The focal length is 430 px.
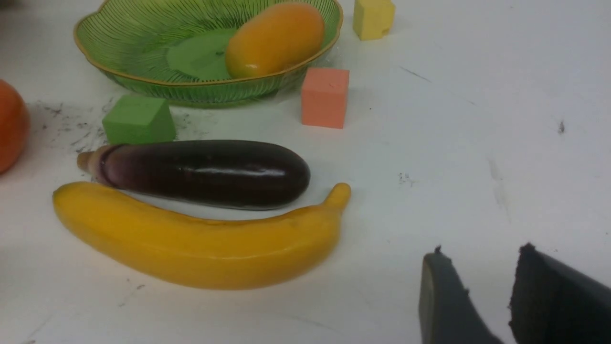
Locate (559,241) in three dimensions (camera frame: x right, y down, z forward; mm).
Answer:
(156, 39, 278)

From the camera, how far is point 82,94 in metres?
0.385

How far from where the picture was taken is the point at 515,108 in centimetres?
38.2

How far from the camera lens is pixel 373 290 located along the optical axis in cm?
25.1

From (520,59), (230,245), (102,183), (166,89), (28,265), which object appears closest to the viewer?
(230,245)

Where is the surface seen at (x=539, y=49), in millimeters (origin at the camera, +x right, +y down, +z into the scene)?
(237, -137, 458)

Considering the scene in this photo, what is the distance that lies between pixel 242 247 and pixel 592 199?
246mm

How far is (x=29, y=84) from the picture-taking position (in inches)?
15.50

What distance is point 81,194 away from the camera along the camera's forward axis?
26.0 centimetres

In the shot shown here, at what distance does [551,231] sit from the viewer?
0.932 ft

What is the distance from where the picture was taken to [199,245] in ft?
0.762

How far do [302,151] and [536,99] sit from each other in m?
0.222

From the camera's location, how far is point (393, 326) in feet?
0.770

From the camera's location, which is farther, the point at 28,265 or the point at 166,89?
the point at 166,89

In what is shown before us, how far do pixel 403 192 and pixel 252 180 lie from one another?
0.357 feet

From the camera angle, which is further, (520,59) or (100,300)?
(520,59)

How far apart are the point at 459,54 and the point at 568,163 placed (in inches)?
6.75

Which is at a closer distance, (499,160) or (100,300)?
(100,300)

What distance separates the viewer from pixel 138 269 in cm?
24.7

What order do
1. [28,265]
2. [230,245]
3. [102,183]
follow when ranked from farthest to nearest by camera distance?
[102,183]
[28,265]
[230,245]

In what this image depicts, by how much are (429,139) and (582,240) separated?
12.8cm

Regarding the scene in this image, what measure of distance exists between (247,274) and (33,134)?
23.8 cm

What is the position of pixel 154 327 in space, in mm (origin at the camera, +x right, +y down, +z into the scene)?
(-86, 79, 233)
